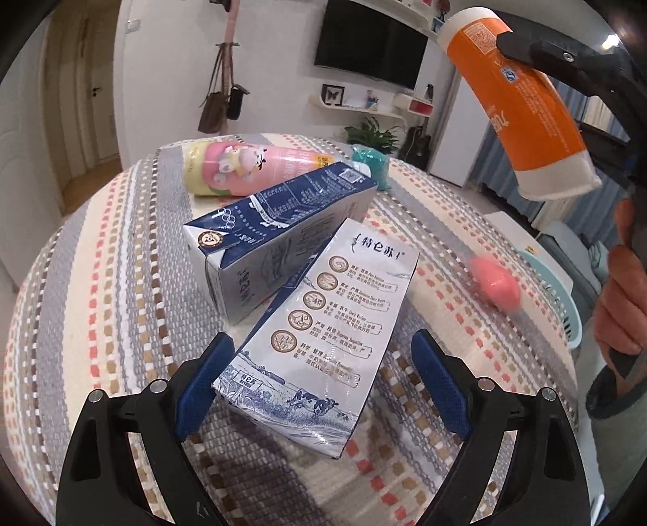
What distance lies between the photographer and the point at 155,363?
0.10m

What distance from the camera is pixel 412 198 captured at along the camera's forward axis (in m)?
0.28

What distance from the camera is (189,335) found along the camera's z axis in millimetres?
114

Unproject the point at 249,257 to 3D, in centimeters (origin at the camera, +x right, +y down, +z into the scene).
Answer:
(-3.4, -0.5, 11.1)

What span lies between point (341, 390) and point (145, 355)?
102mm

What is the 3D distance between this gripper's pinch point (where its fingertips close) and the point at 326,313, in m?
0.04

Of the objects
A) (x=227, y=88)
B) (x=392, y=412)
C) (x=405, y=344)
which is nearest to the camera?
(x=392, y=412)

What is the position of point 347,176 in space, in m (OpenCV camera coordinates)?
(0.017, -0.065, 0.170)

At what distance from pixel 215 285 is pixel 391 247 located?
0.09 meters

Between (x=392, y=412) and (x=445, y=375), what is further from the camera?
(x=392, y=412)

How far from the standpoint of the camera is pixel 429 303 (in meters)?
0.17

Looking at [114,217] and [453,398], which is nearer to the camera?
[453,398]

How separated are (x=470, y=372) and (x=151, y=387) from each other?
0.365ft

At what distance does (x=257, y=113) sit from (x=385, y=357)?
1.76 meters

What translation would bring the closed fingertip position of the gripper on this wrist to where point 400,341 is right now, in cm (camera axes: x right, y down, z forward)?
(4.8, 1.1, 1.5)

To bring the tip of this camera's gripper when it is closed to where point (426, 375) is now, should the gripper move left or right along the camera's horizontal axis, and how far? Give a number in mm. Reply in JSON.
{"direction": "right", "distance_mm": 42}

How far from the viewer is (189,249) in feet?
0.37

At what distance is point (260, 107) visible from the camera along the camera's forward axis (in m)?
1.40

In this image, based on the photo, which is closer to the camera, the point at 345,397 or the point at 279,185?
the point at 345,397

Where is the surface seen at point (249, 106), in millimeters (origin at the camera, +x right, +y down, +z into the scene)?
(-495, -1073, 1354)

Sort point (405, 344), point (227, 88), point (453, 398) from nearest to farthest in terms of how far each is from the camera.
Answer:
1. point (453, 398)
2. point (405, 344)
3. point (227, 88)

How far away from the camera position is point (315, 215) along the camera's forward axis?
13.8 centimetres

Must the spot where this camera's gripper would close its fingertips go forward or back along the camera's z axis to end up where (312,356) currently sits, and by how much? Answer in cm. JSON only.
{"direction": "back", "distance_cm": 4.4}

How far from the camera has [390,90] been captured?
173.6 centimetres

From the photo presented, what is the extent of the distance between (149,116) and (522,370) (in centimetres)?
182.0

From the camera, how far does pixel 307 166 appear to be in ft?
0.64

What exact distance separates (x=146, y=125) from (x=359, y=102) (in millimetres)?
1610
